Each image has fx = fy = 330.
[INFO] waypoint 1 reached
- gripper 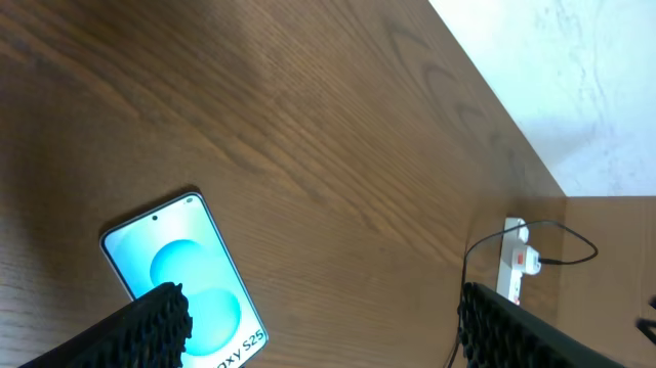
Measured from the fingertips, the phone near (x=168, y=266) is 177 mm away.
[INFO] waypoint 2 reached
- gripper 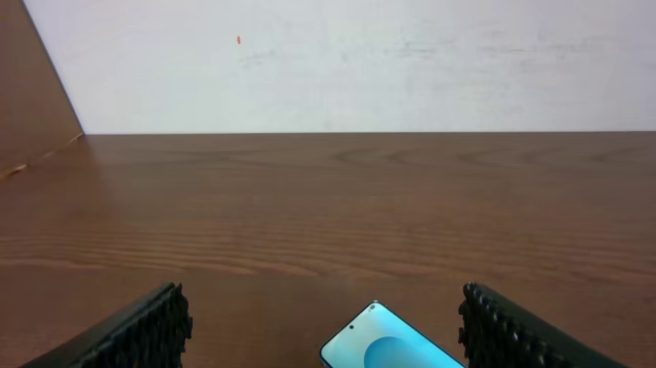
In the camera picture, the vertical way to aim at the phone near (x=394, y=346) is down.
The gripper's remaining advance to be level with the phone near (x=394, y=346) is 99 mm.
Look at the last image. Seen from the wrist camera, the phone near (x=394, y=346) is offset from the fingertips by 48 mm right.
